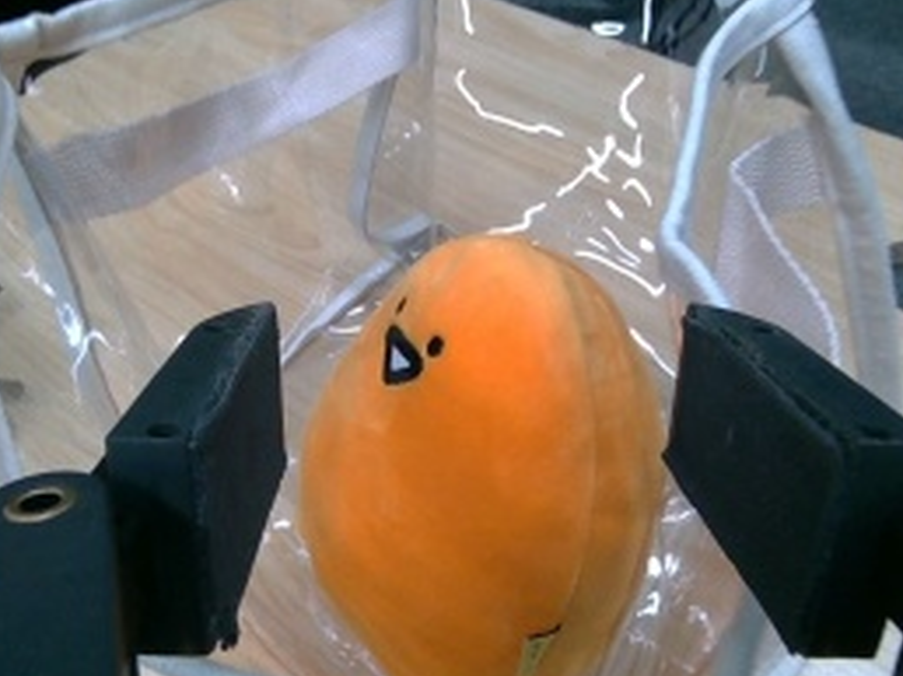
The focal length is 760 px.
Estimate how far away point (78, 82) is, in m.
0.212
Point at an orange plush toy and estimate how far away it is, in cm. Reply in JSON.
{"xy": [498, 495], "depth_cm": 18.8}
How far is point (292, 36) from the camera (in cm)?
28.2
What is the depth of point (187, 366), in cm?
8.5
